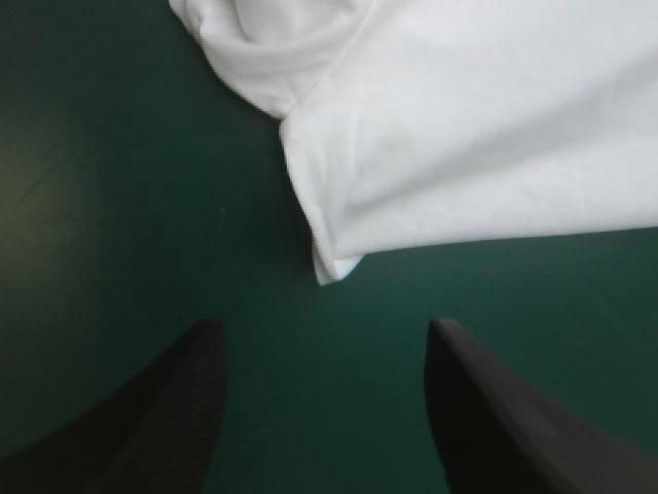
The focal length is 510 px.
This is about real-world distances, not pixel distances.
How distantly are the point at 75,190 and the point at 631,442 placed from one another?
0.933 ft

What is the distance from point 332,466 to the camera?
23.4cm

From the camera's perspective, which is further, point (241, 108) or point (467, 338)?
point (241, 108)

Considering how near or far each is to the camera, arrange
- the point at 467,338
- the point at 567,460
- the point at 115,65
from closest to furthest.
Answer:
the point at 567,460 < the point at 467,338 < the point at 115,65

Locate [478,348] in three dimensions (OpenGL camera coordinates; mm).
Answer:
(30, -25, -101)

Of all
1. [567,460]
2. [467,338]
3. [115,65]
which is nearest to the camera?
[567,460]

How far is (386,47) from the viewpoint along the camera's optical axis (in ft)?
0.69

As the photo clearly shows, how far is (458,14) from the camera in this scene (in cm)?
21.1

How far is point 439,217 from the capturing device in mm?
223

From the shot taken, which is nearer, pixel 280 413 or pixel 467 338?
pixel 467 338

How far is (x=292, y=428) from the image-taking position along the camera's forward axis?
0.748 ft

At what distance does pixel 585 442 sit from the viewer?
0.231 feet

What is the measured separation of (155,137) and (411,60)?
10.9cm

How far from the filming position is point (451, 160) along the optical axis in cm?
22.0

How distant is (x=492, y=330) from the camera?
0.23 metres

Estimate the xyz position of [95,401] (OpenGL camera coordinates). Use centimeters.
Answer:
(-9.5, -7.5, -21.2)

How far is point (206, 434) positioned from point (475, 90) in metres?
0.17

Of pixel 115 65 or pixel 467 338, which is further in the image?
pixel 115 65

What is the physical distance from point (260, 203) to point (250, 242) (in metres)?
0.02

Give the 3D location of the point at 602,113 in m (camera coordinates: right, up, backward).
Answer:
(0.123, 0.048, -0.226)

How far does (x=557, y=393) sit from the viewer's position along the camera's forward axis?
0.806ft

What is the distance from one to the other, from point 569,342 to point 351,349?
0.10 meters

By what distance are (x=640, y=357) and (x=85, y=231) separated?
25.9cm
